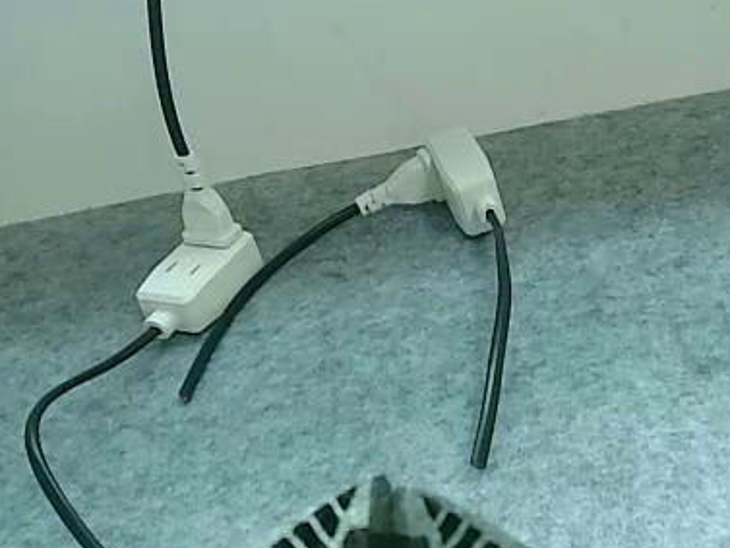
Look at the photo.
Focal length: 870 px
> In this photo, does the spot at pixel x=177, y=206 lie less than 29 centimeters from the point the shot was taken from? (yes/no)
No.
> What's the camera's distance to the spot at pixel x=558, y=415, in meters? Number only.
0.274
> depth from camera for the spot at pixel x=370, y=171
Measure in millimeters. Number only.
437
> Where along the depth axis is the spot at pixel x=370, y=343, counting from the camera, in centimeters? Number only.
32.7
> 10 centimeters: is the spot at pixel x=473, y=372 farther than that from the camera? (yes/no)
Yes.
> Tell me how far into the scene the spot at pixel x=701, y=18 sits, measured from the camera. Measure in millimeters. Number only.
417
